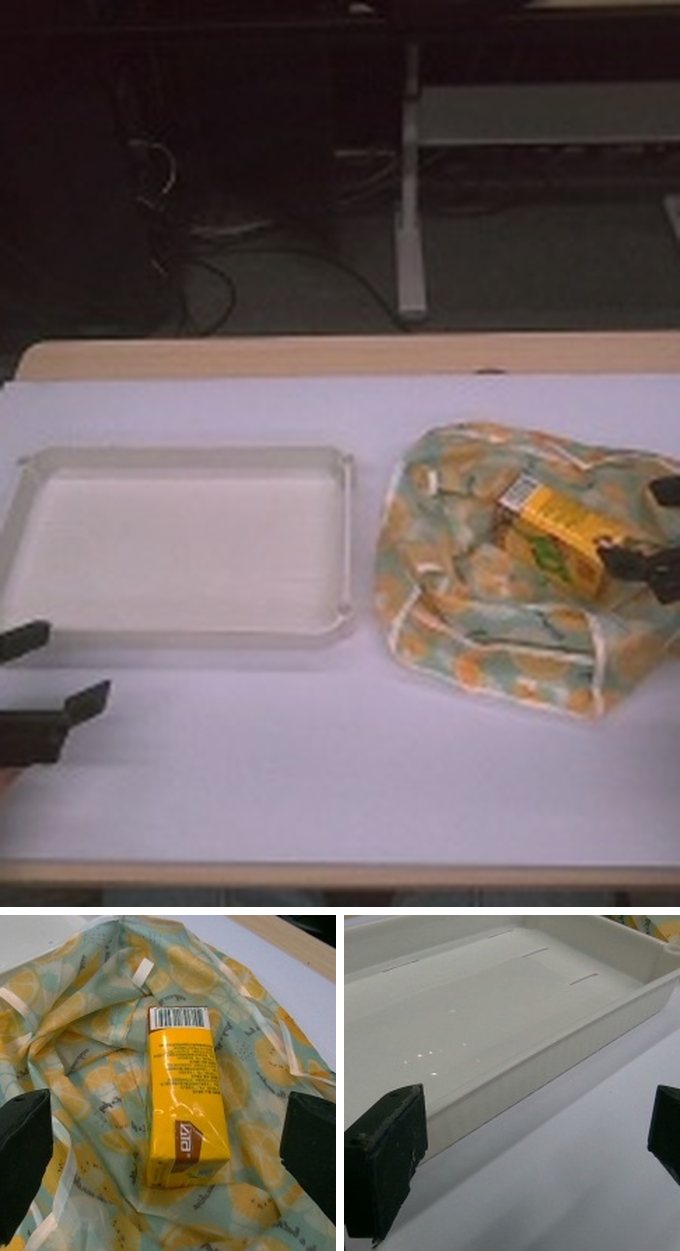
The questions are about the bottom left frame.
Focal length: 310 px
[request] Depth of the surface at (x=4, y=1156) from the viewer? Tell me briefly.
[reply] 65 mm or so.
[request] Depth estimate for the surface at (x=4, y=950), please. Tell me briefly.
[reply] Approximately 311 mm.
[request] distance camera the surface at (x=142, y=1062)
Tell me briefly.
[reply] Maybe 255 mm.
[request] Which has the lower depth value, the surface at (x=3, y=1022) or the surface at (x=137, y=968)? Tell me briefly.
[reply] It looks like the surface at (x=3, y=1022) is nearer.
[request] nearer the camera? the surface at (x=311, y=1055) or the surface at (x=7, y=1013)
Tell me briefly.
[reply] The surface at (x=7, y=1013) is nearer the lens.
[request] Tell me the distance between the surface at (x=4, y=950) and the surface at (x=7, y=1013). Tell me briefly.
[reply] Approximately 158 mm.
